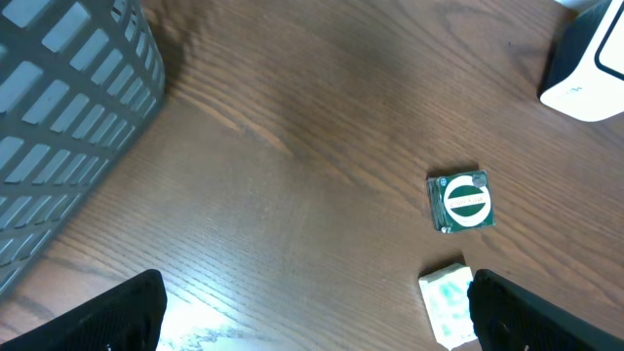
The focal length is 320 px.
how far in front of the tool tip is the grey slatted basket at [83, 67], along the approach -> 11.1 cm along the approach axis.
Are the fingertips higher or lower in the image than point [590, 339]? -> The fingertips are higher in the image.
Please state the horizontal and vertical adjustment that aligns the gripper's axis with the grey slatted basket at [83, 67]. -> You'd move 12.7 cm to the left and 5.0 cm up.
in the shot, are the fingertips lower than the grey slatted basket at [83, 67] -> Yes.
